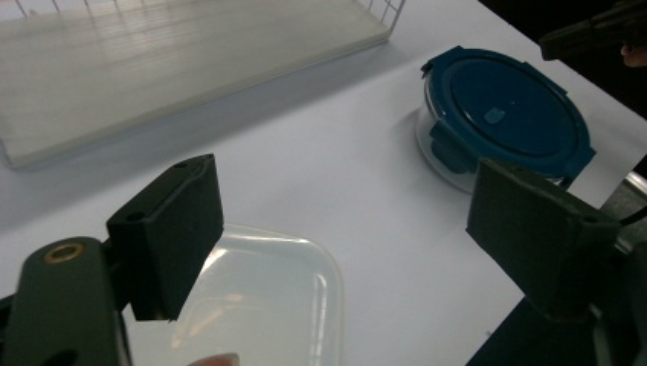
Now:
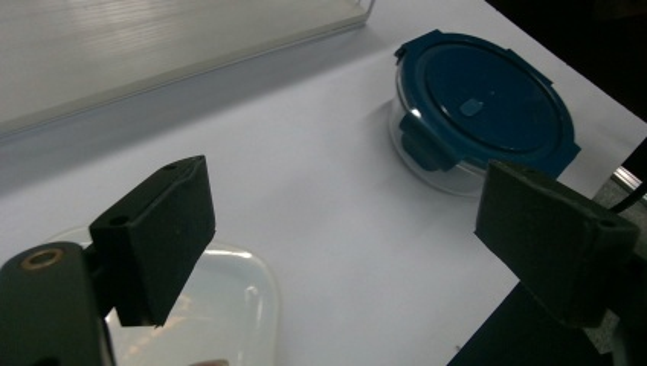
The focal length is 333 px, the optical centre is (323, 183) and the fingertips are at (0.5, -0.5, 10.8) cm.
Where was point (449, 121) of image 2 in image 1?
[474, 128]
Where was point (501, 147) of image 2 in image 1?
[522, 151]
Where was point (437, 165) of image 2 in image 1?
[465, 168]
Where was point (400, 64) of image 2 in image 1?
[427, 77]
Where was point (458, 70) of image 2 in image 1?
[481, 83]
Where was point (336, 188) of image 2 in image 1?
[372, 189]
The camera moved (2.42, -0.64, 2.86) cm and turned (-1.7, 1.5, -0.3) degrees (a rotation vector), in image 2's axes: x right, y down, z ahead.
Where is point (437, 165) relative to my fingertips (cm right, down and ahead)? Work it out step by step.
Match in image 1: (465, 168)
Lens distortion: small, but there's too little parallax to triangulate reliably
Estimated depth ≈ 23.5 cm
Right of the camera = (x − centre x) × depth ÷ focal length = (437 − 323) × 23.5 ÷ 333 = 8.0 cm
Down from the camera = (y − centre y) × depth ÷ focal length = (165 − 183) × 23.5 ÷ 333 = -1.3 cm
Offset = (right, down, depth) − fingertips = (8.0, -1.3, 23.5) − (0.5, -0.5, 10.8) = (7.5, -0.8, 12.7) cm
Would the fingertips close on that exact spot? no
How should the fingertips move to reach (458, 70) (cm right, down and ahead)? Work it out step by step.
Match in image 1: (481, 83)
Lens distortion: small
Corrected for the turn = (481, 83) rotated by (1.7, -1.5, 0.3) degrees = (472, 74)
Disparity in x = 472 − 458 = 14 px
Pixels from centre = 472 − 323 = 149 px
Depth = (focal length × move right − pixels from centre × move ahead) ÷ disparity = (333 × 2.42 − 149 × 2.86) ÷ 14 = (805.86 − 426.14) ÷ 14 = 379.72 ÷ 14 = 27.1 cm
Right of the camera = (x − centre x) × depth ÷ focal length = (458 − 323) × 27.1 ÷ 333 = 11.0 cm
Down from the camera = (y − centre y) × depth ÷ focal length = (70 − 183) × 27.1 ÷ 333 = -9.2 cm
Offset = (right, down, depth) − fingertips = (11.0, -9.2, 27.1) − (0.5, -0.5, 10.8) = (10.5, -8.7, 16.3) cm
Would the fingertips close on that exact spot? no
